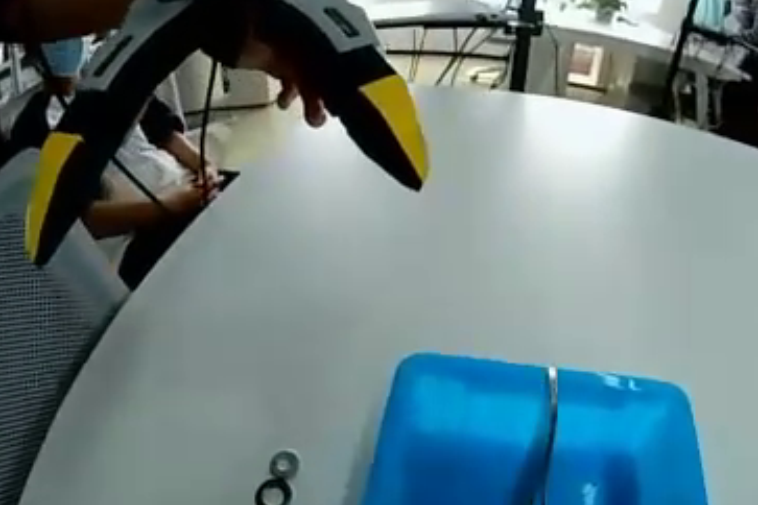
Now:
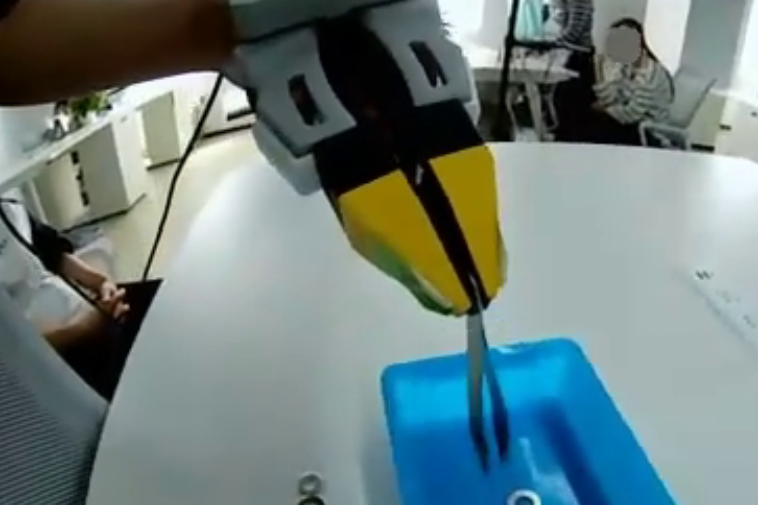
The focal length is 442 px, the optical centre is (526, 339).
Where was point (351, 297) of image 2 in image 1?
[428, 243]
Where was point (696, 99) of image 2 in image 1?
out of view
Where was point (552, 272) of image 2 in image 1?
[680, 279]
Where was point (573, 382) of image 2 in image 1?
[662, 440]
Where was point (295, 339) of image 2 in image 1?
[343, 276]
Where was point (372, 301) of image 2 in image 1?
[451, 255]
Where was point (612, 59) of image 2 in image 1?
out of view
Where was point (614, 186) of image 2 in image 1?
out of view
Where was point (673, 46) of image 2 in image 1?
out of view
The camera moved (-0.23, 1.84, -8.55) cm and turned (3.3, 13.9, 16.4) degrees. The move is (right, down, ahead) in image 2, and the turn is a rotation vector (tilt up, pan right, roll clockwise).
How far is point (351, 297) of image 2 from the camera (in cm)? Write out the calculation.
Match in image 1: (428, 243)
Lens distortion: too large to triangulate
Estimated depth ≈ 37.5 cm
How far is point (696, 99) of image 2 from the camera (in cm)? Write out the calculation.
Match in image 1: out of view, so can't triangulate
Estimated depth ≈ 205.0 cm
